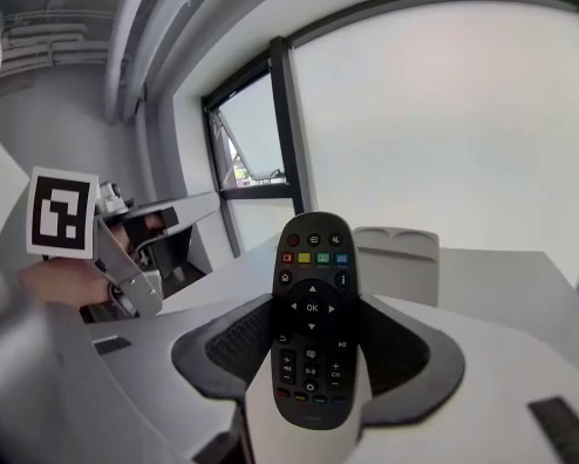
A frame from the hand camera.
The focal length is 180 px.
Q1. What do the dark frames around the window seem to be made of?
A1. Painted metal

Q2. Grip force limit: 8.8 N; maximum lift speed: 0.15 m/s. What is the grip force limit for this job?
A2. 8.8 N

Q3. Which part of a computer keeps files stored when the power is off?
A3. The storage drive

Q4. Tell me if the black remote control at <312, 321> is beyond 2 inches from the camera. (Y/N)
A4. Y

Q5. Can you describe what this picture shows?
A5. A gripper with dark fingers holds a black remote control upright in a room with a white table, a chair and large windows, while a person's arm and another device with a square black-and-white marker are visible on the left.

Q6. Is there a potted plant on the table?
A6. No

